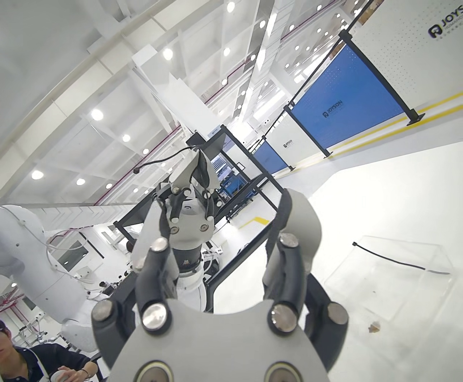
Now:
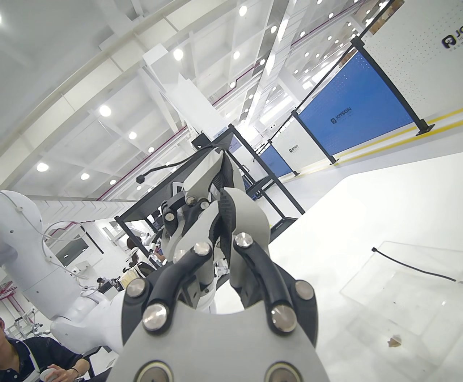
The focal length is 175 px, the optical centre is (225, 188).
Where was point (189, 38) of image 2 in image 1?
[178, 37]
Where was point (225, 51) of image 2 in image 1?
[215, 49]
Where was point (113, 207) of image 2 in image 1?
[111, 211]
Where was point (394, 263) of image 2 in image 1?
[373, 256]
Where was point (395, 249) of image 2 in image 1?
[375, 242]
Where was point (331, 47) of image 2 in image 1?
[321, 40]
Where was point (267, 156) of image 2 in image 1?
[262, 152]
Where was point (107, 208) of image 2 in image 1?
[105, 213]
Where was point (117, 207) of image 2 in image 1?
[115, 210]
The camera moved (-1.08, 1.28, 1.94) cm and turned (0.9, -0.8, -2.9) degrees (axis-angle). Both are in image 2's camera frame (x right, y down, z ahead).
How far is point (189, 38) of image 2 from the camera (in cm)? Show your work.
In image 1: (178, 37)
Lens distortion: too large to triangulate
Depth by eye ≈ 277.2 cm
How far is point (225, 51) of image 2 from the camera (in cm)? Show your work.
In image 1: (215, 49)
Lens distortion: too large to triangulate
Depth by eye ≈ 340.6 cm
